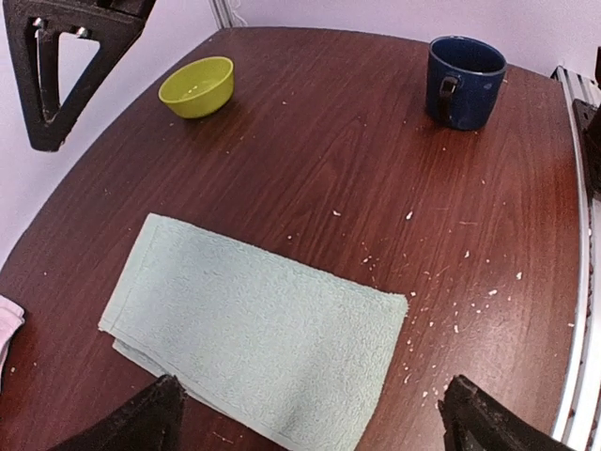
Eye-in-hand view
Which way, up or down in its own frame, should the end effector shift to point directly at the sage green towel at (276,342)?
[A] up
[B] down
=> B
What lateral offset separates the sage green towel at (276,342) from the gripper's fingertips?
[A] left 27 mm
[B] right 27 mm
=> A
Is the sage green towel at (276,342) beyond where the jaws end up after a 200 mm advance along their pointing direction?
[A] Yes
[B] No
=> B
